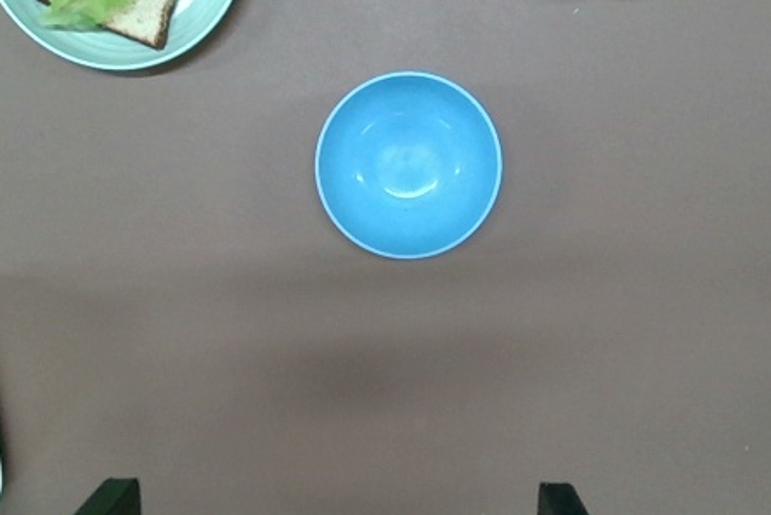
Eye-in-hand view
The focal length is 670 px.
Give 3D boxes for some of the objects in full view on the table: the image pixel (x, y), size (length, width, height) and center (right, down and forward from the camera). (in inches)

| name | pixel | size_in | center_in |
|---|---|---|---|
| blue bowl | [409, 165] | [5.3, 5.3, 1.6] | [0.7, -2.8, 20.3] |

